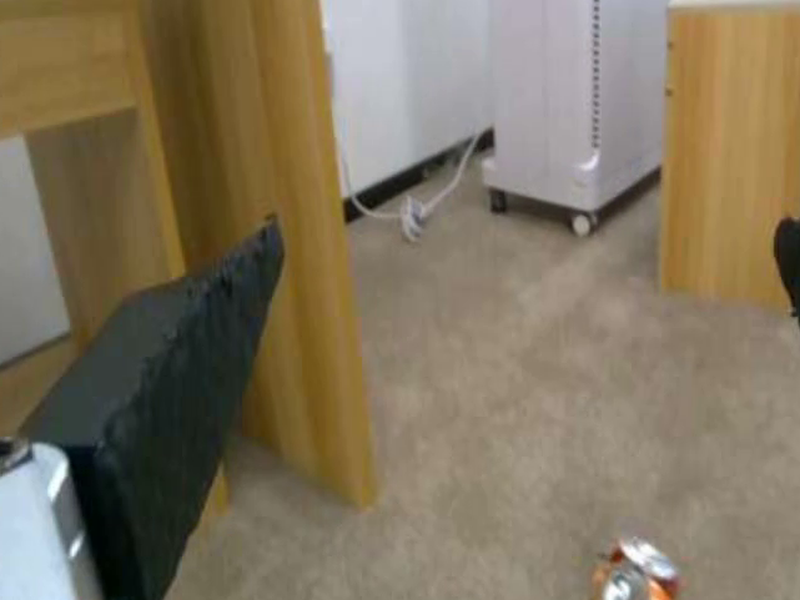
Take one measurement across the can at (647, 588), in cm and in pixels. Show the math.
Actual size ≈ 8.4 cm
Edge pixels: (594, 588), (679, 588)
Size in the image = 679 - 594 = 85 px
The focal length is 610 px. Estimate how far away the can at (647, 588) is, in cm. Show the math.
Distance from the camera = focal length · actual size / size in the image = 610 · 8.4 / 85 = 60.3 cm
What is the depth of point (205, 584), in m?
0.683
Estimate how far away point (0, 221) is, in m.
0.956
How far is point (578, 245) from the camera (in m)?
1.335
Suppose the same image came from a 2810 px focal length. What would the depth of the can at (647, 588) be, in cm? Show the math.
Distance from the camera = focal length · actual size / size in the image = 2810 · 8.4 / 85 = 277.7 cm
